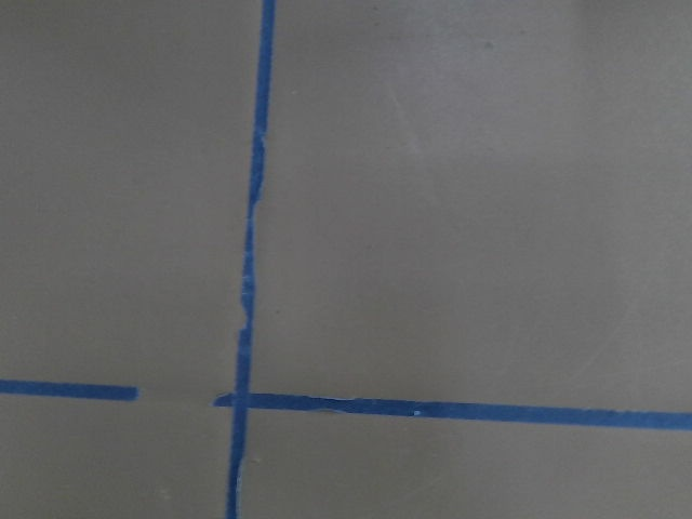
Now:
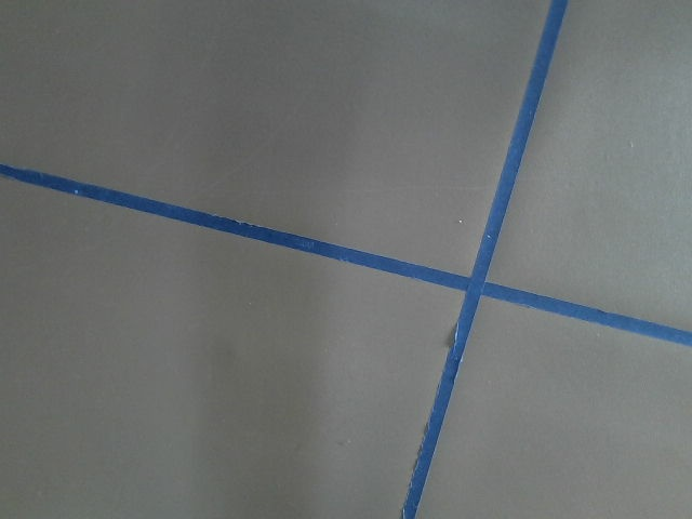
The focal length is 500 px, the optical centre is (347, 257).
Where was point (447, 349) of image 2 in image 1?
out of view
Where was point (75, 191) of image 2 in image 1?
[415, 413]
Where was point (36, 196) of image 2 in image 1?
[370, 427]
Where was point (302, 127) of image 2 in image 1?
[662, 289]
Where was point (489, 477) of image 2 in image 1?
out of view
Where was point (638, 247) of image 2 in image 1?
out of view
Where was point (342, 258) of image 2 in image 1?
out of view
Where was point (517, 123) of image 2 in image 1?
out of view
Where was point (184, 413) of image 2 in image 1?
out of view
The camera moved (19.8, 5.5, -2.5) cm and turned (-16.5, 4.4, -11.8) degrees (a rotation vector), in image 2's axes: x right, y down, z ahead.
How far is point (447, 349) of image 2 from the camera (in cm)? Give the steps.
Match in image 1: out of view, so can't triangulate
Depth ≈ 35.4 cm
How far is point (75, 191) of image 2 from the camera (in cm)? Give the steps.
Match in image 1: (415, 413)
Lens distortion: small
Corrected for the turn = (415, 413) rotated by (16.5, -4.4, 11.8) degrees = (357, 271)
Shift in x = 357 - 75 = 282 px
Pixels from centre = 357 - 347 = 10 px
Depth = (focal length · move right - pixels from centre · move ahead) / shift = (500 · 19.8 - 10 · (-2.5)) / 282 = (9900 - (-25)) / 282 = 9925 / 282 = 35.2 cm
